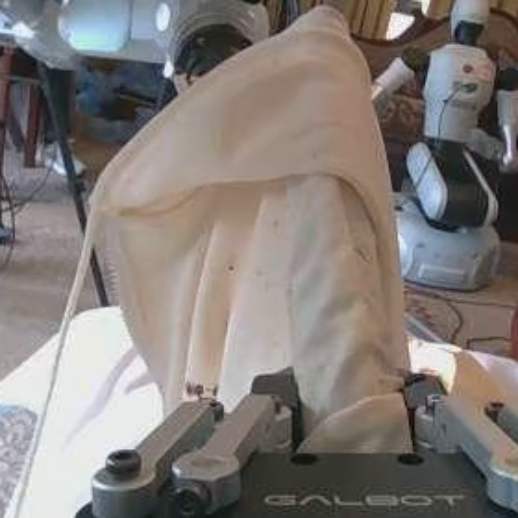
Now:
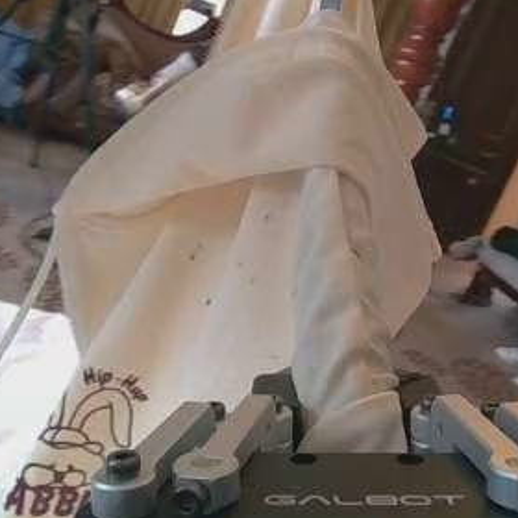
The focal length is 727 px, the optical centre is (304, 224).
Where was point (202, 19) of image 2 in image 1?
[409, 20]
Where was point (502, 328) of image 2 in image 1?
out of view
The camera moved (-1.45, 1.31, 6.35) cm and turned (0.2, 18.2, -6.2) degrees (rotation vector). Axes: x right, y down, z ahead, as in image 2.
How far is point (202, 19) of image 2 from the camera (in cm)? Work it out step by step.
In image 1: (409, 20)
Lens distortion: small
Corrected for the turn = (409, 20) rotated by (-0.2, -18.2, 6.2) degrees = (198, 23)
Parallax in x = 198 - 202 = -4 px, too small to triangulate
Depth ≈ 518.5 cm
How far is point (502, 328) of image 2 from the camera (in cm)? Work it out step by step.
In image 1: out of view, so can't triangulate
Depth ≈ 421.5 cm
